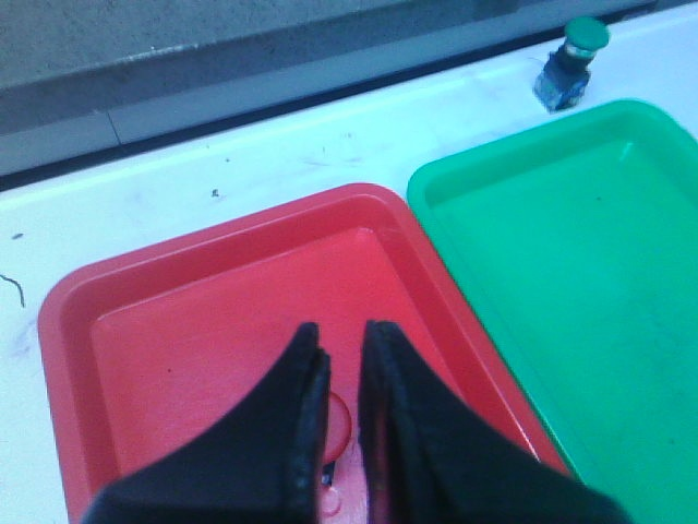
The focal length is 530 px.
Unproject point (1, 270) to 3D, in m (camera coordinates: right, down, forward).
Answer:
(-0.250, 0.023, 0.386)

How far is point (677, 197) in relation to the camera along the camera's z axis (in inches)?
18.56

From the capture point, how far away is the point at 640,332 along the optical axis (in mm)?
398

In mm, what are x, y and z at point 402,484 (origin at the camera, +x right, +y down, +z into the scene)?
(7, 35, 76)

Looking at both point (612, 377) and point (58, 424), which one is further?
point (612, 377)

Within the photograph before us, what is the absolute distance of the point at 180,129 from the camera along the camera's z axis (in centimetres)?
46.2

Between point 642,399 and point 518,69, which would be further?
point 518,69

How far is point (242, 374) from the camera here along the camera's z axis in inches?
14.04

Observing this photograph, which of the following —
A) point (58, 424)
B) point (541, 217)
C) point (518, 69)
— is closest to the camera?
point (58, 424)

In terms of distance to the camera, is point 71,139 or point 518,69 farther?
point 518,69

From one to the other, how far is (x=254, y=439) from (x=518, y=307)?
1.173 feet

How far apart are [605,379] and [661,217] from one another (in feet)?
0.55

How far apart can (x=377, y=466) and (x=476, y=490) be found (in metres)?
0.04

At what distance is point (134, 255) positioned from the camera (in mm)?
364

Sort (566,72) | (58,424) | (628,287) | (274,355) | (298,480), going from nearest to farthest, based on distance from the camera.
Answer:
(298,480) → (58,424) → (274,355) → (628,287) → (566,72)

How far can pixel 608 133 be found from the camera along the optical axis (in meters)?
0.49

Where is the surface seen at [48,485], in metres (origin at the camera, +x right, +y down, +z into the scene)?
(-0.176, 0.144, 0.314)

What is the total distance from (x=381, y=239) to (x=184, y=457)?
0.36 m

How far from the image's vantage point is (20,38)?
375 millimetres

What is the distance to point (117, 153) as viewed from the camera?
17.74 inches

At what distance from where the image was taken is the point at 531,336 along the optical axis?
1.273ft

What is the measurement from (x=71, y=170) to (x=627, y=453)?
1.504ft

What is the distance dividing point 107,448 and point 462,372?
22.5cm
